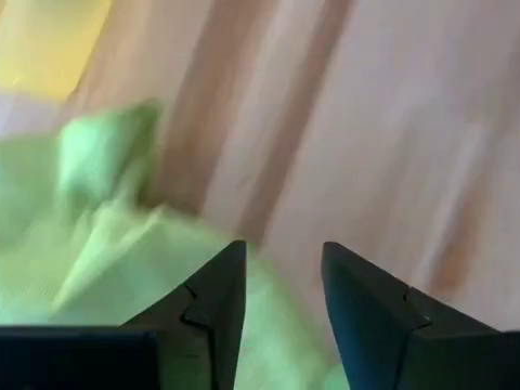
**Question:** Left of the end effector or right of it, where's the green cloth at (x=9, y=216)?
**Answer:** left

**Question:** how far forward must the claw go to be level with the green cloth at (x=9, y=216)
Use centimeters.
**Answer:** 11.1

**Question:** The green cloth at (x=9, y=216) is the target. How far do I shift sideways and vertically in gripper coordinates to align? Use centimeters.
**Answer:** left 17.3, down 3.3

